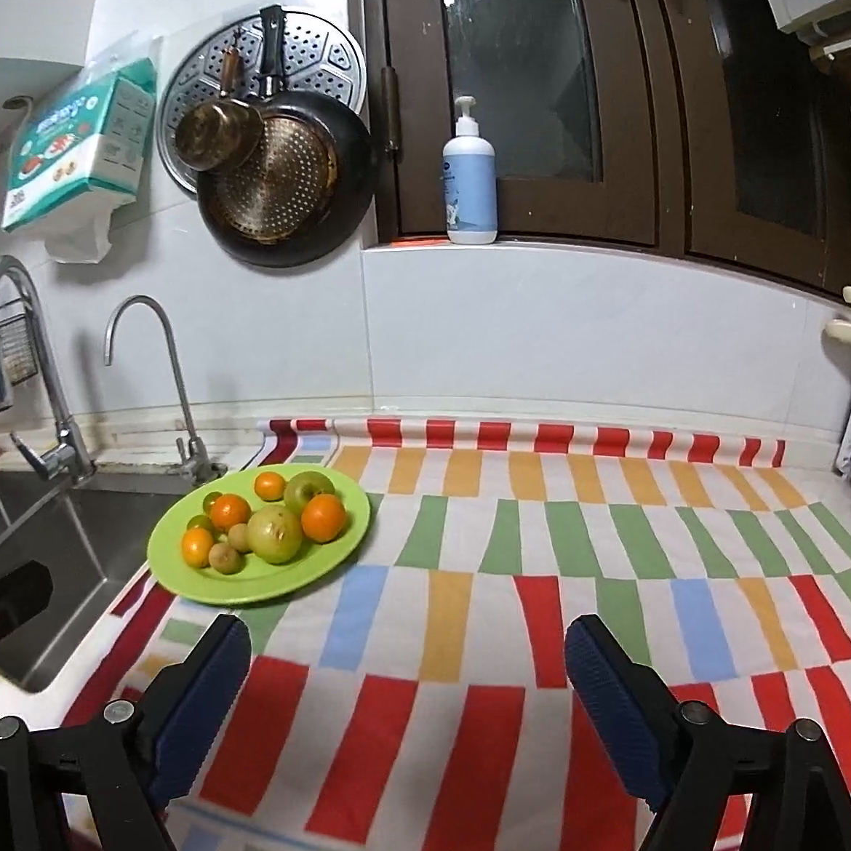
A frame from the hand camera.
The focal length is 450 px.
Does the green plate at pixel x=261, y=580 need moving right or left to be centred horizontally in the frame? right
The green plate at pixel x=261, y=580 doesn't move, so does the striped cloth at pixel x=406, y=771 have to travel farther from the camera or closer to the camera to get to it? farther
In the wrist camera image, does the green plate at pixel x=261, y=580 need to be moved right or left to be at the striped cloth at pixel x=406, y=771? right
